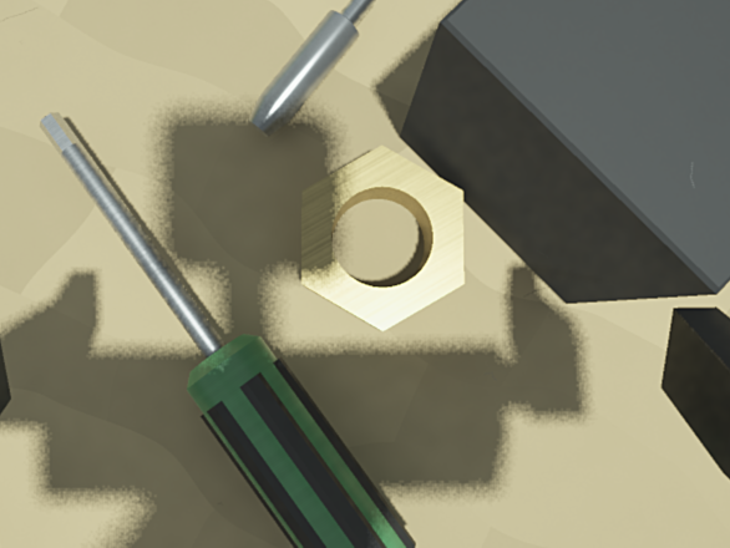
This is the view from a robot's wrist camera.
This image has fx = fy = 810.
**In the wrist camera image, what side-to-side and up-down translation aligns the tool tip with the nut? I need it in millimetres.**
17 millimetres to the right, 4 millimetres up

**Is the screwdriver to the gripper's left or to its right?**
left

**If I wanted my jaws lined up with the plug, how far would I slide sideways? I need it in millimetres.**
6 millimetres to the left

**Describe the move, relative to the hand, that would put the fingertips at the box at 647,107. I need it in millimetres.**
50 millimetres to the right, 36 millimetres up, 16 millimetres forward

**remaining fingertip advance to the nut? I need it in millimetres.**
approx. 72 millimetres

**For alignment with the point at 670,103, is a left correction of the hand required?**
no

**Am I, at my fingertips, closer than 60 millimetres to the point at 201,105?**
no

